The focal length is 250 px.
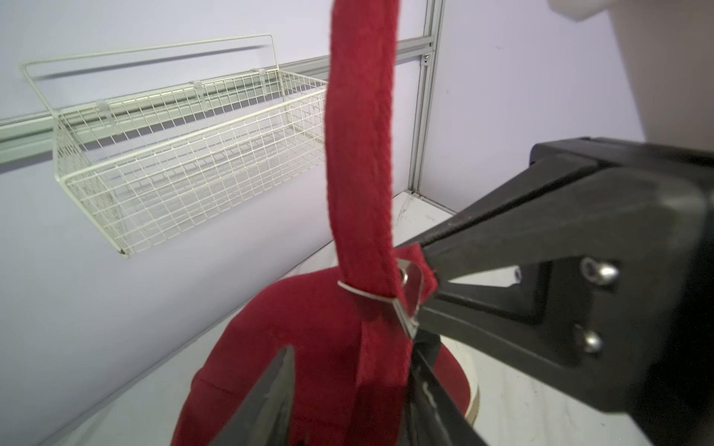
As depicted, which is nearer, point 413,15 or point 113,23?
point 113,23

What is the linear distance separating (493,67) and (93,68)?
68.8cm

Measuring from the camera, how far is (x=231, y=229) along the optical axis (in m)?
0.472

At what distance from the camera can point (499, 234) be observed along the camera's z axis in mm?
74

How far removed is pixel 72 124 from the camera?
26.5 cm

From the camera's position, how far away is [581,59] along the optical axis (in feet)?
1.508

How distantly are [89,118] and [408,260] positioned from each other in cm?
37.7

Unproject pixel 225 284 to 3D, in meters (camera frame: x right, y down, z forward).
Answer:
(-0.256, 0.123, 0.512)

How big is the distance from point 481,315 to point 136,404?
566 mm

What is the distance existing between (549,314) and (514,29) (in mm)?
635

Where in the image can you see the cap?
(290, 320)

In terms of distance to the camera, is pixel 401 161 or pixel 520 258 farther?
pixel 401 161

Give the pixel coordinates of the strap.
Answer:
(359, 154)

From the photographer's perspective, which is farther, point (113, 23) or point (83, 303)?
point (83, 303)

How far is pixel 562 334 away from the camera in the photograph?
0.263 feet

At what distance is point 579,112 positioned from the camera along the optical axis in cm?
49.2

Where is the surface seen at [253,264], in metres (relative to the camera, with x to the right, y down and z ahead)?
(-0.211, 0.088, 0.538)

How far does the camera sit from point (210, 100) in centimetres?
34.2

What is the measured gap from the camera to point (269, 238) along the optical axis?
54.2 cm
